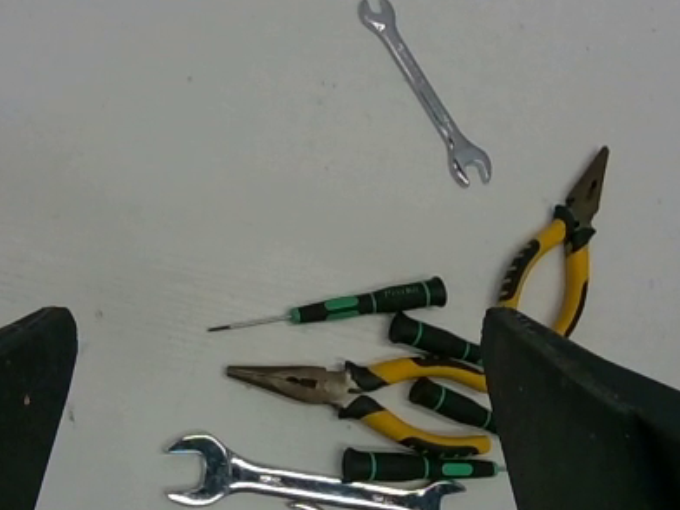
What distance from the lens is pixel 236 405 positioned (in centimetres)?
37.7

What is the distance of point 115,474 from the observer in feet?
1.14

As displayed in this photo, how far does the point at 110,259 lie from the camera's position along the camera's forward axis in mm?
370

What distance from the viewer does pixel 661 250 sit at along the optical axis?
0.51 metres

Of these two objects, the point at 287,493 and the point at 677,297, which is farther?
the point at 677,297

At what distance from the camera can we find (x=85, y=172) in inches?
14.79

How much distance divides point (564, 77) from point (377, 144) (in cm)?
16.9

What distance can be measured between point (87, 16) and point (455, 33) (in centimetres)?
25.0

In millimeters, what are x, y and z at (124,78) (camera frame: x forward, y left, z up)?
(395, 129, 105)

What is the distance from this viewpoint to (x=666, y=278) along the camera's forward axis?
0.50 meters

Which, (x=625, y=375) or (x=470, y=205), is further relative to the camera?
(x=470, y=205)

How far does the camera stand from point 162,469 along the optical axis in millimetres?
357

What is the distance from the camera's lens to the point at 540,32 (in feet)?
1.68

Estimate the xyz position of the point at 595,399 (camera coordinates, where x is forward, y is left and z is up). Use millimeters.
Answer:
(95, -35, -20)

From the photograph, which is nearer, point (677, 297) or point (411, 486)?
point (411, 486)

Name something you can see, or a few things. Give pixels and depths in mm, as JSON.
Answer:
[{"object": "lone wrench", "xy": [424, 91], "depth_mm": 464}]

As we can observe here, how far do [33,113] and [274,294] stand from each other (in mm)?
172

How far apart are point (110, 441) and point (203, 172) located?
16.0 centimetres
